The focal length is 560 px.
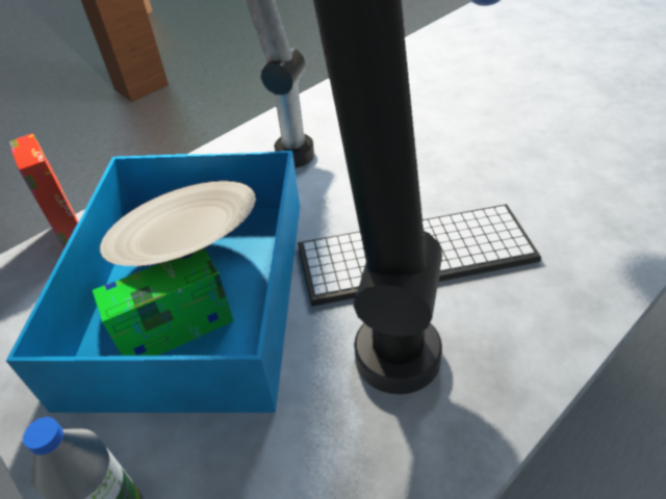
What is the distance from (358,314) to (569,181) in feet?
1.86

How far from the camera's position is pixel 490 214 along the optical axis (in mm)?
927

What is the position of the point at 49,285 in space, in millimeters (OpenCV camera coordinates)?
(-370, 47, 738)

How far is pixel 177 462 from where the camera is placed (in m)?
0.68

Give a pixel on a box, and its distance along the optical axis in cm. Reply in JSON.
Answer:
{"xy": [45, 186], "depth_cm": 86.4}

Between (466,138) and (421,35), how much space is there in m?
0.47

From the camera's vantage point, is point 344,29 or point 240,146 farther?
point 240,146

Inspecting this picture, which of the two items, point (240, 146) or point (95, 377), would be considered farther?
point (240, 146)

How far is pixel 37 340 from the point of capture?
710 millimetres

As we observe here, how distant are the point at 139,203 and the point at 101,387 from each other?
0.40 meters

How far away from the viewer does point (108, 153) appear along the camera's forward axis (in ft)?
7.59

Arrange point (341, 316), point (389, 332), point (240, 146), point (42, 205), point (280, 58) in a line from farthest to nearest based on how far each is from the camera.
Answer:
1. point (240, 146)
2. point (280, 58)
3. point (42, 205)
4. point (341, 316)
5. point (389, 332)

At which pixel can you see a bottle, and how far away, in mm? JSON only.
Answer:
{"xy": [74, 465], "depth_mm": 522}

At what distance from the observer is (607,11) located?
146.8 cm

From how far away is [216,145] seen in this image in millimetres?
1155

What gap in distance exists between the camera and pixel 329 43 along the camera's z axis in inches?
17.25

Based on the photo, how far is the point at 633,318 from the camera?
0.78m

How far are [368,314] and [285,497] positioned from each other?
0.23m

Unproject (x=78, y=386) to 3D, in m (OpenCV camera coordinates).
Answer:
(-0.311, 0.167, 0.689)

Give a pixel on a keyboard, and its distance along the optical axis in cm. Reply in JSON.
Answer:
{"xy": [458, 237], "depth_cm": 89.4}
